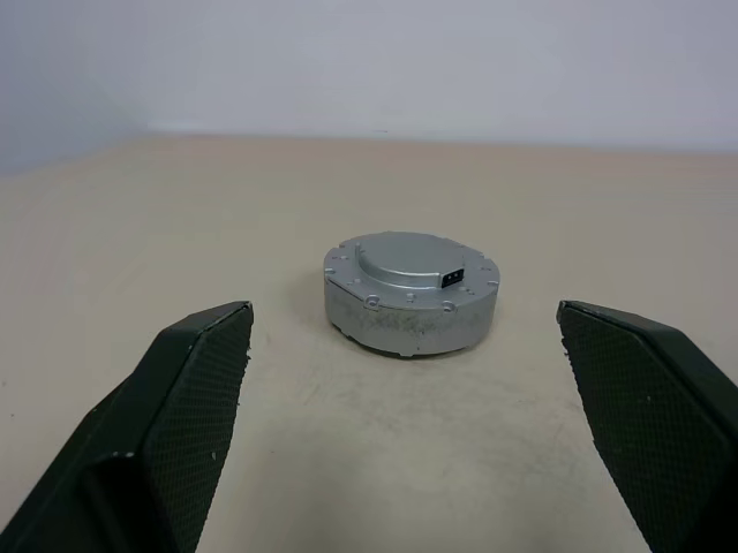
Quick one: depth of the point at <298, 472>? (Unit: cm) ~14.9 cm.
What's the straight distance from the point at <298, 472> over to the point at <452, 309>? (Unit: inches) ~3.5 in.
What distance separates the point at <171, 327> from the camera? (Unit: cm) ~7.9 cm.
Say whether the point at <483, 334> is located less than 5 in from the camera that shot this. No.
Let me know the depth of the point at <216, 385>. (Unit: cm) ~7.8 cm.
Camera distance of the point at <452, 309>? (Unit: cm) ~19.0 cm.
